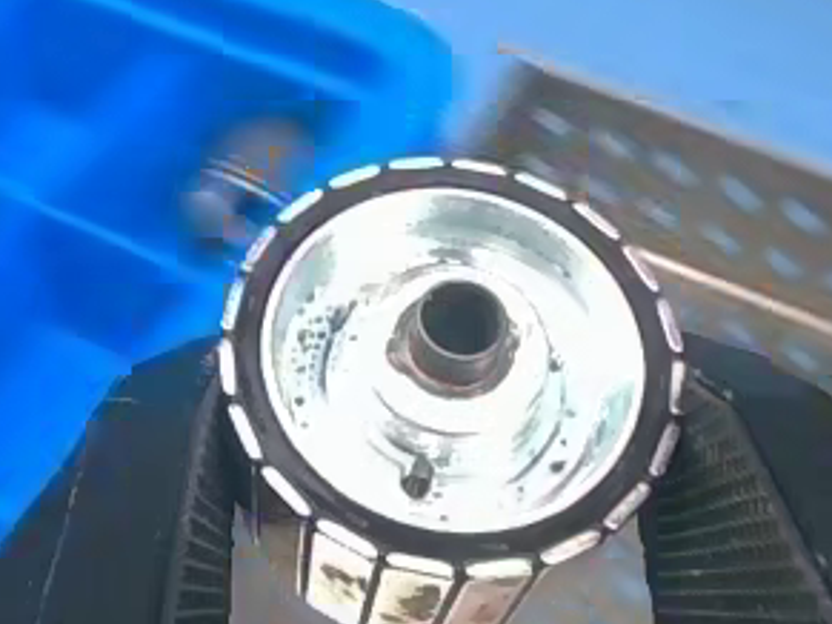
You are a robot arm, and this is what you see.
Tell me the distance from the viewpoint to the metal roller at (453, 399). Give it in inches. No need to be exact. about 3 inches
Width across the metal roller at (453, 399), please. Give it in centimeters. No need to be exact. about 3 centimeters
